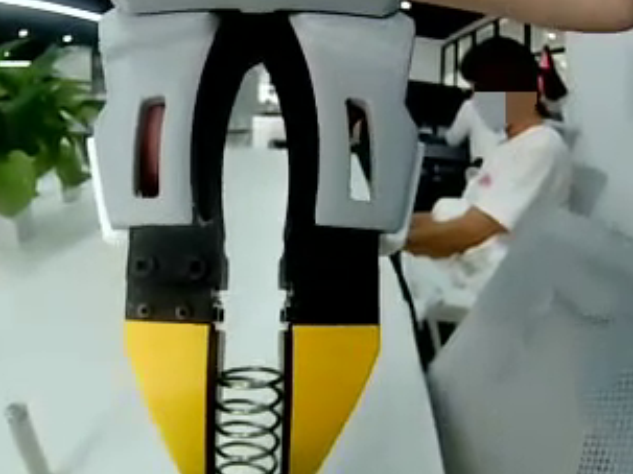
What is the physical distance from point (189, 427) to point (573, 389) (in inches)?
7.71

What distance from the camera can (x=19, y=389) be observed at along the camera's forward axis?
0.25 m

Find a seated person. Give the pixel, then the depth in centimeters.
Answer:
[500,178], 94.9 centimeters

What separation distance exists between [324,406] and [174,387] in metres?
0.04

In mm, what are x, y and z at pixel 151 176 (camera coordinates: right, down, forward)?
(-40, -16, 103)

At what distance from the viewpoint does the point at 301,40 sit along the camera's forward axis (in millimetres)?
109

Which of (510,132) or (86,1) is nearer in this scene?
(510,132)

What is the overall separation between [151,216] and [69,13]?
5942mm

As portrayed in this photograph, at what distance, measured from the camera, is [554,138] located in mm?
944

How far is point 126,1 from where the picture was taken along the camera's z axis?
9.4 centimetres

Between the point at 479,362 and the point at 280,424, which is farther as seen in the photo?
the point at 479,362

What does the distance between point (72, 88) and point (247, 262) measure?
342 mm

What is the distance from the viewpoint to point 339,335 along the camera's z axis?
3.95 inches

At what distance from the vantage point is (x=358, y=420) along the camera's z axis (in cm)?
26.6

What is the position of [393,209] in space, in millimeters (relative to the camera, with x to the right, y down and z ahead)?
(19, -7, 108)

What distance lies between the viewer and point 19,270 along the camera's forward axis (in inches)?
18.06

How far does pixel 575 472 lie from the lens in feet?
0.55

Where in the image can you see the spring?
[245,449]

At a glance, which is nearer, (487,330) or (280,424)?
(280,424)
